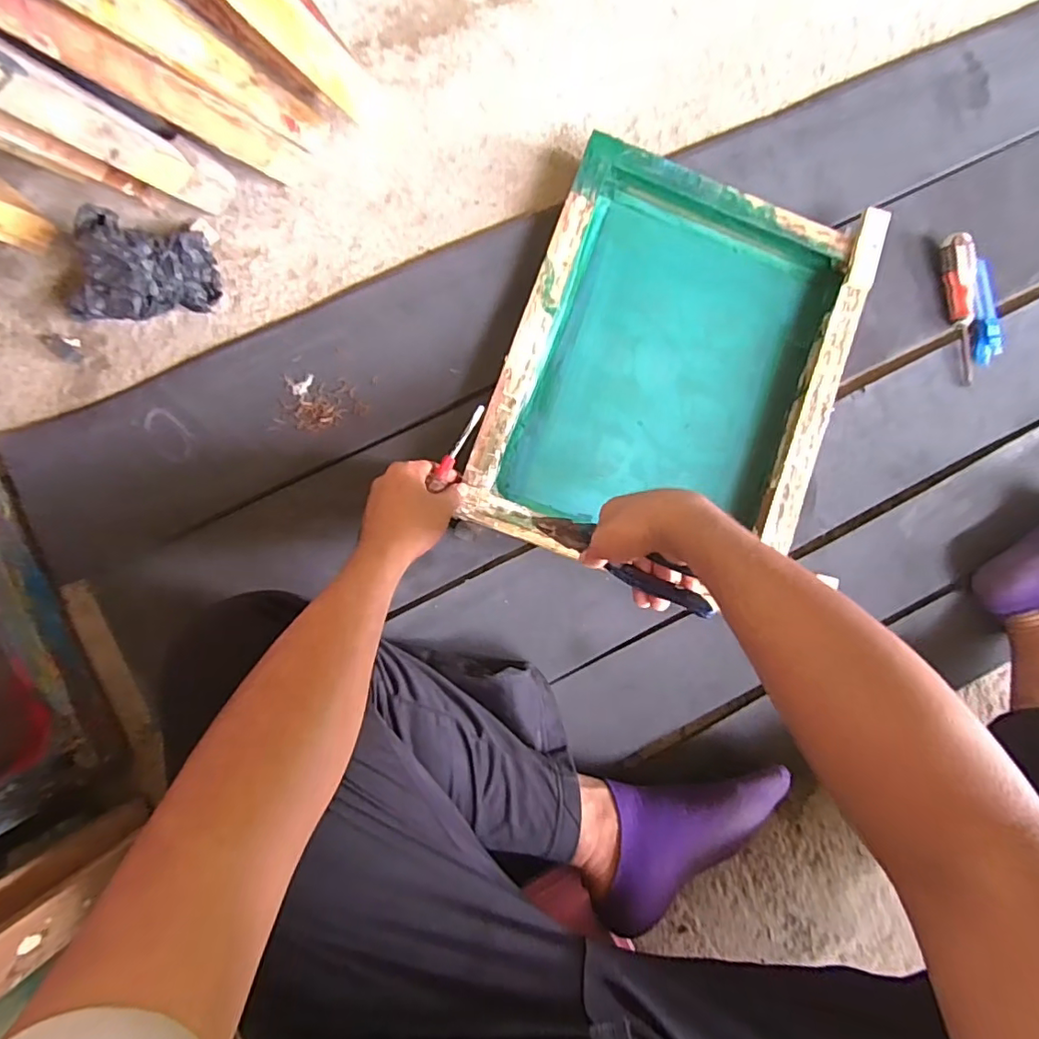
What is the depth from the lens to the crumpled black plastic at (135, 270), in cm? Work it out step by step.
Edge pixels: (68, 296), (223, 295)
Real size across the line of sight ≈ 15.9 cm
Size in the image = √((223 - 68)² + (296 - 295)²) = 155 px
Focal length ≈ 560 px
Depth = focal length · real size / size in the image = 560 · 15.9 / 155 = 57.4 cm
